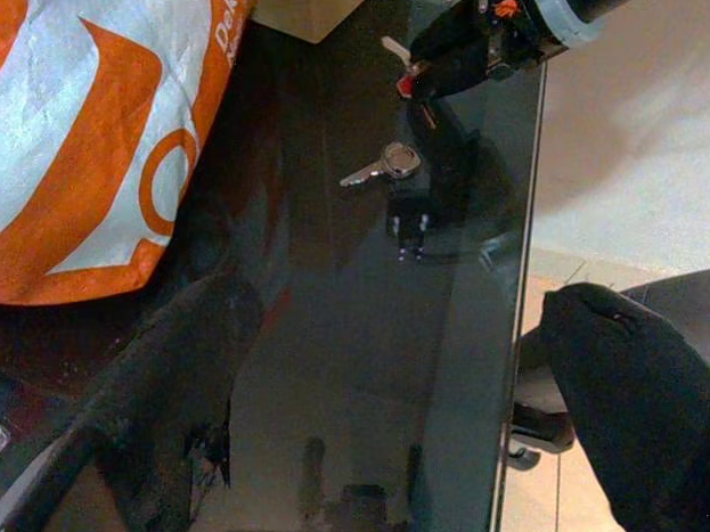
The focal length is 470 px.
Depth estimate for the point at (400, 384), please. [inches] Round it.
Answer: It's about 10 in away.
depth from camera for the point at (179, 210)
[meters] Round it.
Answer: It's 0.30 m away.
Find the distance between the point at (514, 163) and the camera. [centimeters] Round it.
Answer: Approximately 33 cm.
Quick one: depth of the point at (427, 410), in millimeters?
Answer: Approximately 249 mm.
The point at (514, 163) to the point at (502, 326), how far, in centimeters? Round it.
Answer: Around 12 cm.
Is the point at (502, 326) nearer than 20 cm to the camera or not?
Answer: no
